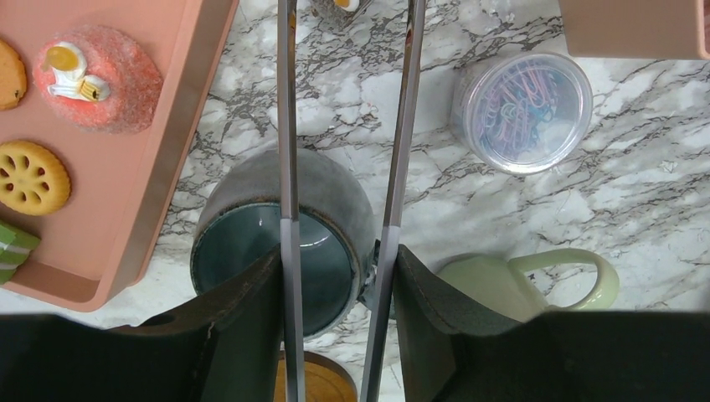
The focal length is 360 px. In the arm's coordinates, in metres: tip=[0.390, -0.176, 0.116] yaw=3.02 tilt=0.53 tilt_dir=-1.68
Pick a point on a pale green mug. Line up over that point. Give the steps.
Pale green mug: pixel (486, 278)
Going straight down, the gripper lands at: (341, 238)
Error right in the picture ≈ 0.090 m
Error up in the picture ≈ -0.053 m
Picture right, in the arm's axes = (cos(yaw), sin(yaw)) = (cos(3.02), sin(3.02)) = (-0.993, 0.121)
Picture up, in the arm's axes = (-sin(yaw), cos(yaw)) = (-0.121, -0.993)
Move = error right * picture right + error up * picture up = 0.090 * (-0.993, 0.121) + (-0.053) * (-0.121, -0.993) = (-0.083, 0.064) m
Target = tip + move = (0.390, -0.176) + (-0.083, 0.064) = (0.307, -0.112) m
Distance to move = sqrt((-0.083)^2 + 0.064^2) = 0.105 m
Lined up to begin with (within 0.02 m)? 0.105 >= 0.02, so no
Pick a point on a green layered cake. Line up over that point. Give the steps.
Green layered cake: pixel (18, 242)
Going straight down, the gripper lands at: (341, 238)
Error right in the picture ≈ -0.196 m
Error up in the picture ≈ -0.026 m
Picture right, in the arm's axes = (cos(yaw), sin(yaw)) = (cos(3.02), sin(3.02)) = (-0.993, 0.121)
Picture up, in the arm's axes = (-sin(yaw), cos(yaw)) = (-0.121, -0.993)
Move = error right * picture right + error up * picture up = -0.196 * (-0.993, 0.121) + (-0.026) * (-0.121, -0.993) = (0.198, 0.002) m
Target = tip + move = (0.390, -0.176) + (0.198, 0.002) = (0.588, -0.174) m
Distance to move = sqrt(0.198^2 + 0.002^2) = 0.198 m
Lined up to begin with (within 0.02 m)? 0.198 >= 0.02, so no
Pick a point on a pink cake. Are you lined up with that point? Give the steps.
Pink cake: pixel (119, 63)
Going straight down, the gripper lands at: (341, 238)
Error right in the picture ≈ -0.109 m
Error up in the picture ≈ 0.074 m
Picture right, in the arm's axes = (cos(yaw), sin(yaw)) = (cos(3.02), sin(3.02)) = (-0.993, 0.121)
Picture up, in the arm's axes = (-sin(yaw), cos(yaw)) = (-0.121, -0.993)
Move = error right * picture right + error up * picture up = -0.109 * (-0.993, 0.121) + 0.074 * (-0.121, -0.993) = (0.099, -0.087) m
Target = tip + move = (0.390, -0.176) + (0.099, -0.087) = (0.489, -0.263) m
Distance to move = sqrt(0.099^2 + (-0.087)^2) = 0.132 m
Lined up (within 0.02 m)? 0.132 >= 0.02, so no
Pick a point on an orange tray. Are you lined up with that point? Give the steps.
Orange tray: pixel (90, 259)
Going straight down, the gripper lands at: (341, 238)
Error right in the picture ≈ -0.173 m
Error up in the picture ≈ -0.048 m
Picture right, in the arm's axes = (cos(yaw), sin(yaw)) = (cos(3.02), sin(3.02)) = (-0.993, 0.121)
Picture up, in the arm's axes = (-sin(yaw), cos(yaw)) = (-0.121, -0.993)
Move = error right * picture right + error up * picture up = -0.173 * (-0.993, 0.121) + (-0.048) * (-0.121, -0.993) = (0.178, 0.027) m
Target = tip + move = (0.390, -0.176) + (0.178, 0.027) = (0.568, -0.149) m
Distance to move = sqrt(0.178^2 + 0.027^2) = 0.180 m
Lined up (within 0.02 m)? 0.180 >= 0.02, so no
